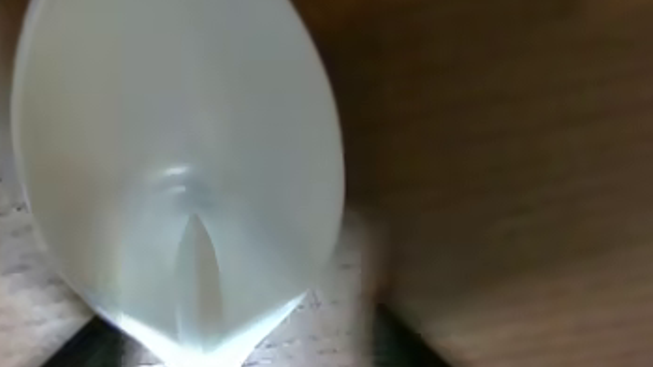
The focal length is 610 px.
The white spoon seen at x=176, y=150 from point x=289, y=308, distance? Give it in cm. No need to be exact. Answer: 3 cm
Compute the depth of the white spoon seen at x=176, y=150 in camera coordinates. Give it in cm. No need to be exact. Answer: 7 cm
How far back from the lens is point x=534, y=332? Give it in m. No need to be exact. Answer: 0.11 m
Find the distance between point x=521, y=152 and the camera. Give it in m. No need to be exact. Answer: 0.09 m
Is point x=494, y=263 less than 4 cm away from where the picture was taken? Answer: no
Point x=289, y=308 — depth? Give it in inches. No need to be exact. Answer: 4 in
